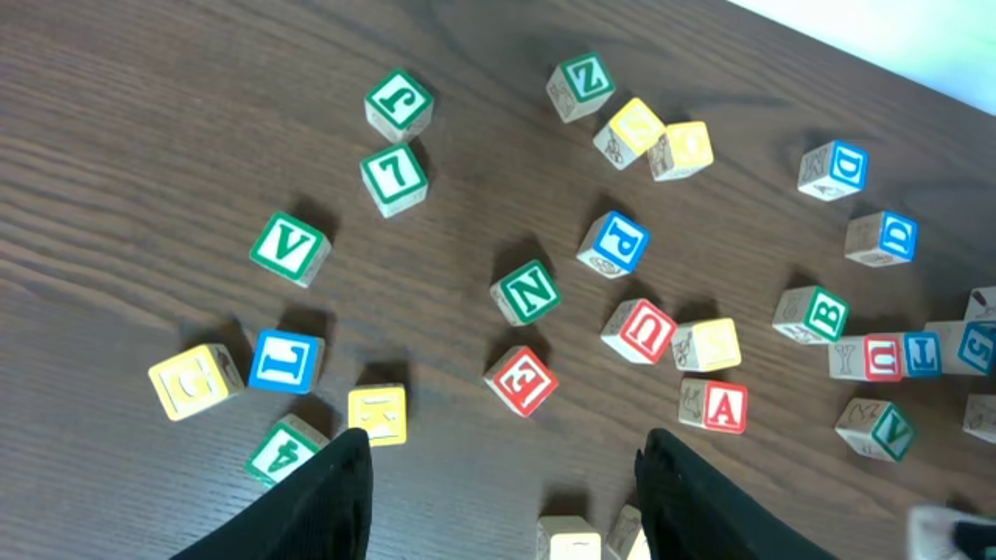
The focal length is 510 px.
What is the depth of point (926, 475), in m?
0.374
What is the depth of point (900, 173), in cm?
40.6
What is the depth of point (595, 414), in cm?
32.9
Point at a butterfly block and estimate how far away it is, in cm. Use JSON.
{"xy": [873, 427], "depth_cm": 33.6}
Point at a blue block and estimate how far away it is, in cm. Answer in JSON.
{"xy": [288, 352], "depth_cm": 26.8}
